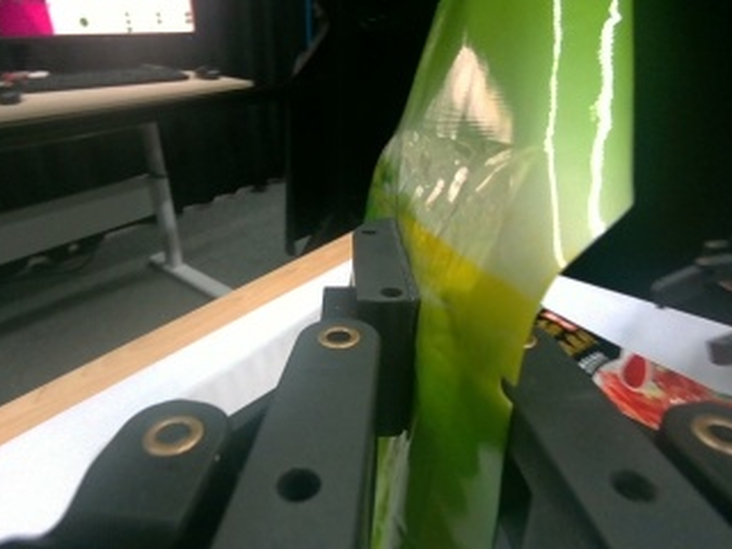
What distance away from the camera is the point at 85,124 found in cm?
104.2

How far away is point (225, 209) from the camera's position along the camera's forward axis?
2.50 meters

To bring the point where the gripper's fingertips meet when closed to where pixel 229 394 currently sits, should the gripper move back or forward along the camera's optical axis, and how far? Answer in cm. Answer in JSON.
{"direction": "forward", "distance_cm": 30.0}

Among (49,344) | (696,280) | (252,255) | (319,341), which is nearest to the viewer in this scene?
(319,341)

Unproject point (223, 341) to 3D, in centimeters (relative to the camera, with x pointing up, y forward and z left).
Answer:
(-6.5, 47.5, 13.7)

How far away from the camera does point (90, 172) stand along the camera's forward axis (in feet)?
6.51

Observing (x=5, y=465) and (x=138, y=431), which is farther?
(x=5, y=465)

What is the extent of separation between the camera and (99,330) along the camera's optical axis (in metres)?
1.60

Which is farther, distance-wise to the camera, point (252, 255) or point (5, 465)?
point (252, 255)

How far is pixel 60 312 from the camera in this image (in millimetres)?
1687

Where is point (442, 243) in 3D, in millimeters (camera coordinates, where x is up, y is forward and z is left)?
(5, 82, -13)

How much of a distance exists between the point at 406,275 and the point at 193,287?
1863mm

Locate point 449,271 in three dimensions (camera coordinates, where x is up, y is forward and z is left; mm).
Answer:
(1, 79, -13)

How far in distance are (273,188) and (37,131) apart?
1.84 meters

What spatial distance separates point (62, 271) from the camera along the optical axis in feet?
6.36

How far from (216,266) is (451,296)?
6.488 ft

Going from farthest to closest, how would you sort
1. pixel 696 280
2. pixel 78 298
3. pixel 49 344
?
pixel 78 298, pixel 49 344, pixel 696 280

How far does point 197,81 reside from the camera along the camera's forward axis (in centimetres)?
142.3

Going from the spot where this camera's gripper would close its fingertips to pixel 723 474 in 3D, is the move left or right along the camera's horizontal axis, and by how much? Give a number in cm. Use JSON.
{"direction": "right", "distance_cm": 2.9}

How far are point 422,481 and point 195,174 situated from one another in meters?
2.44

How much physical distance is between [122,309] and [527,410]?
185.9 centimetres

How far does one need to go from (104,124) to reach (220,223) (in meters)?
1.28

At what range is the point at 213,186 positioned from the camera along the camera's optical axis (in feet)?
8.01

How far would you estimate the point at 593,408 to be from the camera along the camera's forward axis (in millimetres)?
62

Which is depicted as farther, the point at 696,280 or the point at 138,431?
the point at 696,280

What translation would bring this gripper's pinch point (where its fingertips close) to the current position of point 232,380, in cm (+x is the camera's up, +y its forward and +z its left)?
(-9.0, 31.6, 12.5)

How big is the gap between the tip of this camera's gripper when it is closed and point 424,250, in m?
0.02
